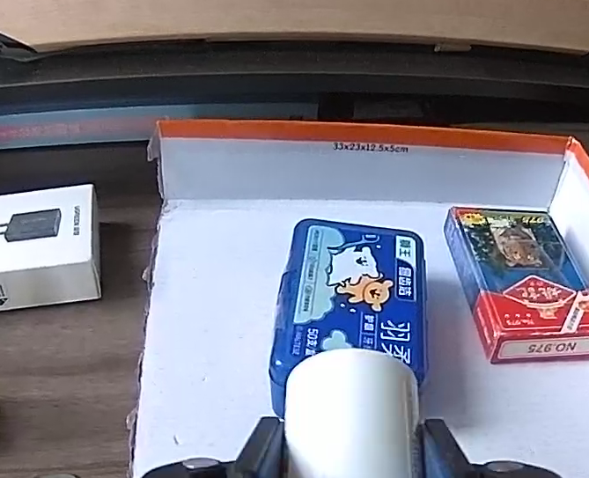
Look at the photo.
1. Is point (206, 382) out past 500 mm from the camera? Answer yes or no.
No
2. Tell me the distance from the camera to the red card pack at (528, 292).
Measured from the camera, the red card pack at (528, 292) is 288 mm away.
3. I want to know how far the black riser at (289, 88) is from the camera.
In camera coordinates, the black riser at (289, 88) has a depth of 325 mm.
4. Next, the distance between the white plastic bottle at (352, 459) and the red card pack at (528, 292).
The real-world distance between the white plastic bottle at (352, 459) and the red card pack at (528, 292) is approximately 189 mm.
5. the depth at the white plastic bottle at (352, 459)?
The white plastic bottle at (352, 459) is at a depth of 127 mm.
